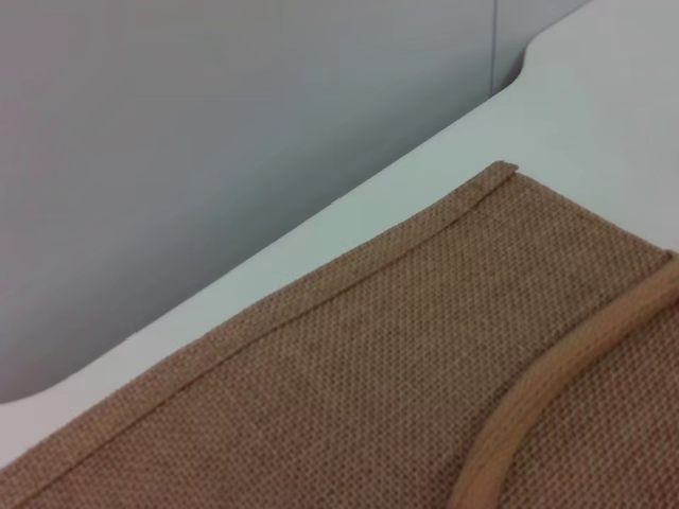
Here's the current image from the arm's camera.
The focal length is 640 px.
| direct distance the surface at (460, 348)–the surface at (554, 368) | 4 cm. |
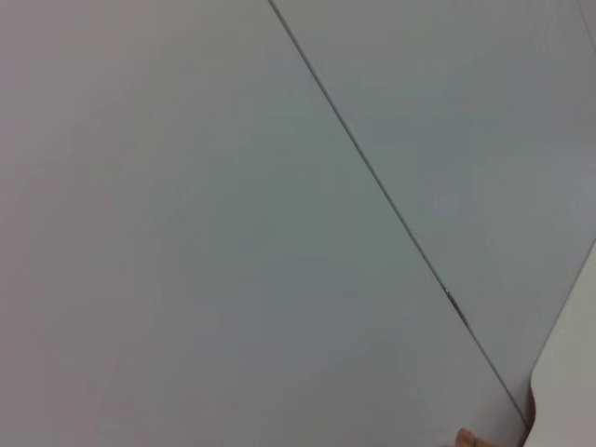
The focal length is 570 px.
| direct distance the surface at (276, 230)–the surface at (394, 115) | 15 cm. |
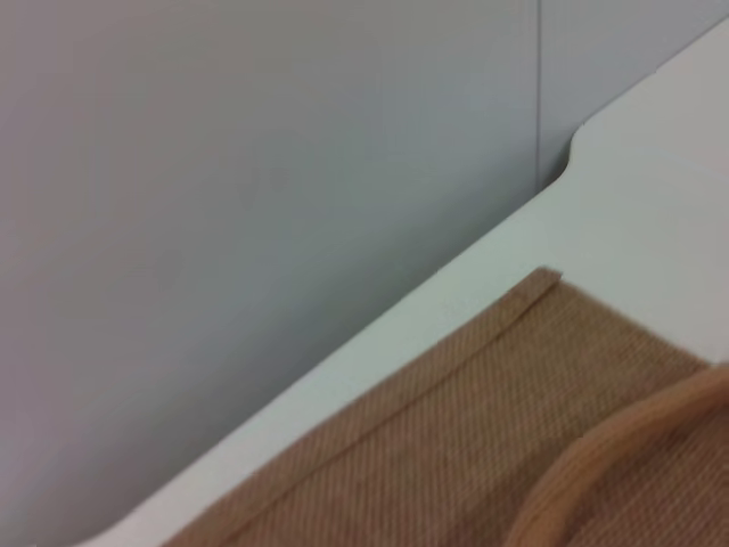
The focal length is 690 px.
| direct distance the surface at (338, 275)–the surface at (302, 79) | 12 cm. |
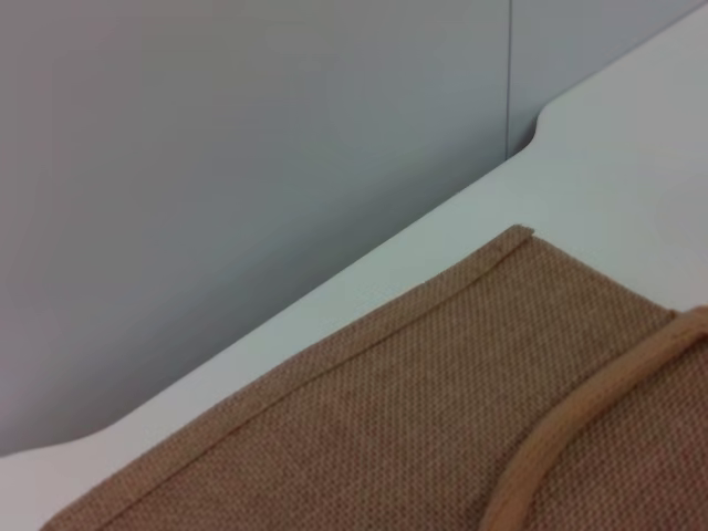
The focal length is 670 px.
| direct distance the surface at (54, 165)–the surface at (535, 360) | 23 cm. |
